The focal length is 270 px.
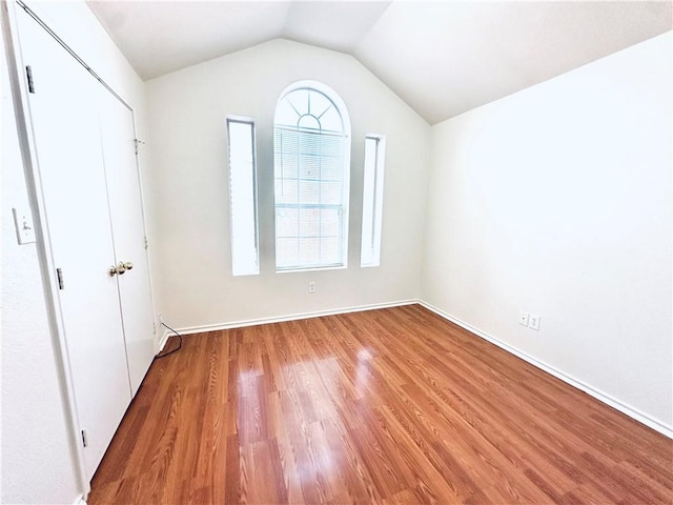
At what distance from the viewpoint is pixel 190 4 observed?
1.67 meters

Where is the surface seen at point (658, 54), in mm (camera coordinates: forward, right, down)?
(1540, 1810, -1113)

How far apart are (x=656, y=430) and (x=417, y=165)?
9.50 feet

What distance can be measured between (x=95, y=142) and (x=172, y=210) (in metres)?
1.15

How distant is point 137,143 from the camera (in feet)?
6.66

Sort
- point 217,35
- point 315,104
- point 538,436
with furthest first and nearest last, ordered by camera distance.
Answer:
1. point 315,104
2. point 217,35
3. point 538,436

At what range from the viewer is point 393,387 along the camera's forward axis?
1.96 metres

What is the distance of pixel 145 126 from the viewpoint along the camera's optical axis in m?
2.28

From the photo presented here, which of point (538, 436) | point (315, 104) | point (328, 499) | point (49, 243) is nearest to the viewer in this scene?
point (49, 243)

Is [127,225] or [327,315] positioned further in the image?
[327,315]

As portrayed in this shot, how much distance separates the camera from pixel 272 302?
3.00 meters

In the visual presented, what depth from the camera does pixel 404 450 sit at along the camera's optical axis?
4.74ft

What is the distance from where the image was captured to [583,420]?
168 centimetres

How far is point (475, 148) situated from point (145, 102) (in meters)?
3.06

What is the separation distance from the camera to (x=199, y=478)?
1.27m

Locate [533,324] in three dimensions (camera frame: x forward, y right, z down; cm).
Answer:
(230, 165, 60)

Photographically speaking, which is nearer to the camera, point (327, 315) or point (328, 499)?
point (328, 499)

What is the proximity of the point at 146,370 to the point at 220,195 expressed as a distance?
159 centimetres

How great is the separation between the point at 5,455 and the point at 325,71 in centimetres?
333

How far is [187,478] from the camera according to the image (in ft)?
4.18

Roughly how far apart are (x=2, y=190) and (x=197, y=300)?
203cm

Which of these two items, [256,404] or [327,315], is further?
[327,315]

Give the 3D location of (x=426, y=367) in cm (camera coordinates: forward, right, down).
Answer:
(221, 73, 93)
